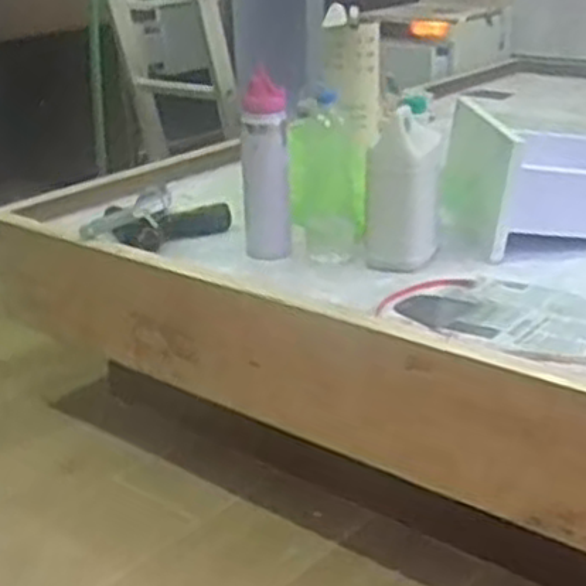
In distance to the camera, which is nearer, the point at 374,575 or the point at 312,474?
the point at 374,575

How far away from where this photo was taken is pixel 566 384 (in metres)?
1.087

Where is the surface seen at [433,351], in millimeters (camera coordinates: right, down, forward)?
(168, 70, 1159)

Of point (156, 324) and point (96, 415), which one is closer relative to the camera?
point (156, 324)

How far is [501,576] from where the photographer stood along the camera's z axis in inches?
55.94

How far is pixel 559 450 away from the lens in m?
1.107

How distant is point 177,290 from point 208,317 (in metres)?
0.071

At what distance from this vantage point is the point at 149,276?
1494 mm

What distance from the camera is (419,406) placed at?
3.932 feet

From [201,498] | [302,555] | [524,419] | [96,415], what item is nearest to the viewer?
[524,419]

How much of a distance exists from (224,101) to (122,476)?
46.15 inches

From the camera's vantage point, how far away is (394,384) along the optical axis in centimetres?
121.2

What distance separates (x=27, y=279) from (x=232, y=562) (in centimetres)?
66.1

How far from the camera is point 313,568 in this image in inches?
55.96

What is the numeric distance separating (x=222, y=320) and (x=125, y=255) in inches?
8.82

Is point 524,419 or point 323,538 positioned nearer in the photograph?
point 524,419

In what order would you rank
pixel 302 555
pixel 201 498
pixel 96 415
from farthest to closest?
pixel 96 415 > pixel 201 498 > pixel 302 555

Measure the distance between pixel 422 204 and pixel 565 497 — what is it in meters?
0.577

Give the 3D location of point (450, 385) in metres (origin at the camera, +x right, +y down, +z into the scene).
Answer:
(0.188, 0.110, 1.158)

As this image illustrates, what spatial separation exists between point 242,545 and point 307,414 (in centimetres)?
28.3

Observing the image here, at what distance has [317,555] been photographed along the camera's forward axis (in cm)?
145.2

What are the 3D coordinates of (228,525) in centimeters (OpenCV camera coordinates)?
(-10.1, 36.4, 151.0)

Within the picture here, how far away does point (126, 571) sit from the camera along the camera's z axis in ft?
4.658
